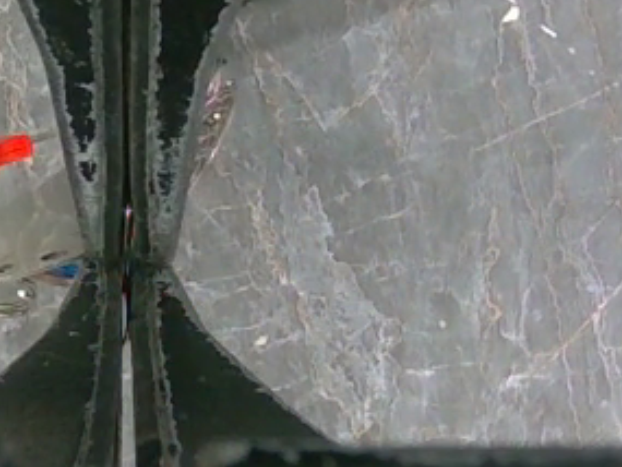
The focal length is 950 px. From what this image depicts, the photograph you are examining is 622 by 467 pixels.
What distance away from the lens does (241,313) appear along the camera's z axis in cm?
34.8

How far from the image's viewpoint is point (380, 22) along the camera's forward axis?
1.167 feet

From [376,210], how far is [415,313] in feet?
0.142

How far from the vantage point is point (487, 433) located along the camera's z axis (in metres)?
0.396

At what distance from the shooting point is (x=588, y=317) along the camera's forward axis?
1.338 feet

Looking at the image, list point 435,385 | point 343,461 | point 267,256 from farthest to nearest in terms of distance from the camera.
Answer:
point 435,385, point 267,256, point 343,461

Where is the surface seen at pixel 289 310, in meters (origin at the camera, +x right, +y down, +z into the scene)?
(-0.010, 0.028, 0.356)

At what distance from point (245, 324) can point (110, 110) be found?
248 mm

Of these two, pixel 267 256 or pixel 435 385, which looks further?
pixel 435 385

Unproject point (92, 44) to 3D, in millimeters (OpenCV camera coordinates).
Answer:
(-23, -20, 97)

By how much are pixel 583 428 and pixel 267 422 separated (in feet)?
1.158

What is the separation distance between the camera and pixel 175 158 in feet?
0.368

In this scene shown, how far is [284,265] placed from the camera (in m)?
0.353

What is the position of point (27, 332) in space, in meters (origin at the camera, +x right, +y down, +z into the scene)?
(-0.098, 0.035, 0.319)

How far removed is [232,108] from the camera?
1.106ft

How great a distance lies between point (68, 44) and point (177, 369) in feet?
0.118

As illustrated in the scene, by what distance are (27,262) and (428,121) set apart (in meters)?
0.160

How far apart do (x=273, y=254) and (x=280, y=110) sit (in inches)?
2.07

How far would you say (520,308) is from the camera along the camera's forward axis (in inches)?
15.55

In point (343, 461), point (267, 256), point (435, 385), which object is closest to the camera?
point (343, 461)

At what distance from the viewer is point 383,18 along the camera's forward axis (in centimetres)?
35.6
